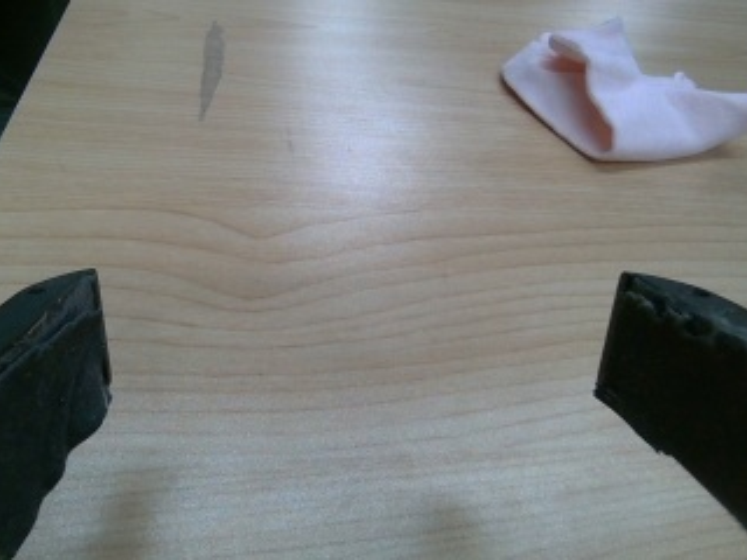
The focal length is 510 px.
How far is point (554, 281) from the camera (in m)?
0.16
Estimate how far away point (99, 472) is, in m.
0.11
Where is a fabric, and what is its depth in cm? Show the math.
Position in the image: (629, 115)
Endpoints: (526, 48), (715, 145)
Apparent size = √((715 − 526)² + (145 − 48)²) = 212 px
Real size ≈ 9.3 cm
Distance from the camera = focal length × real size / apparent size = 510 × 9.3 / 212 = 22.4 cm
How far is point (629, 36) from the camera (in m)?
0.31
